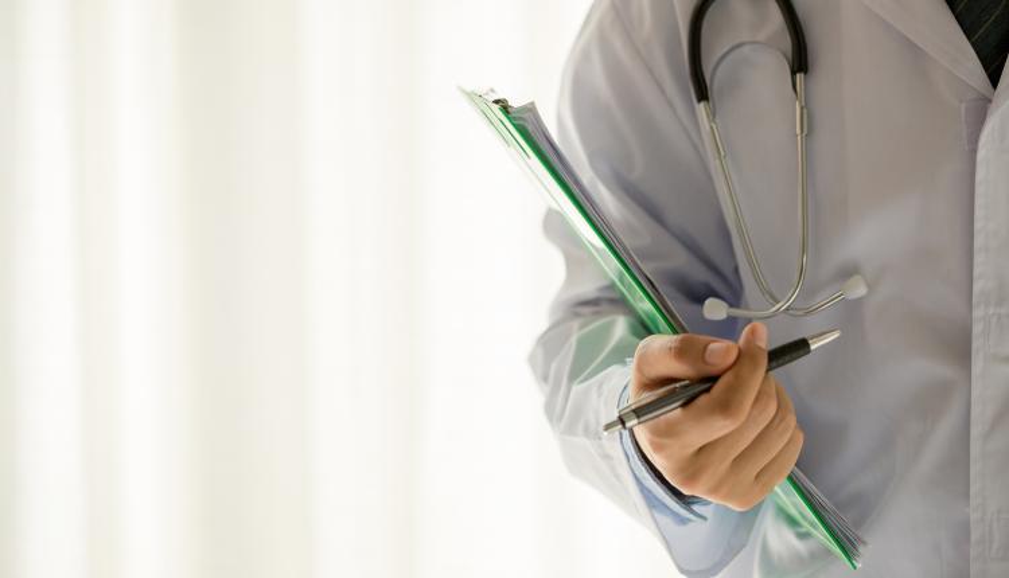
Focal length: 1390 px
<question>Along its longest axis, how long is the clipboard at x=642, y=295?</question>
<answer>Approx. 32.3cm</answer>
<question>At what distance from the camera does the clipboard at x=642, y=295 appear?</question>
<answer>Approx. 75.7cm</answer>
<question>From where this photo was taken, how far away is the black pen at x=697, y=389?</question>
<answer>Approx. 69.9cm</answer>
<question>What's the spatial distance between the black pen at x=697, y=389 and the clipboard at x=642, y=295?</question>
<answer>Approx. 7.8cm</answer>
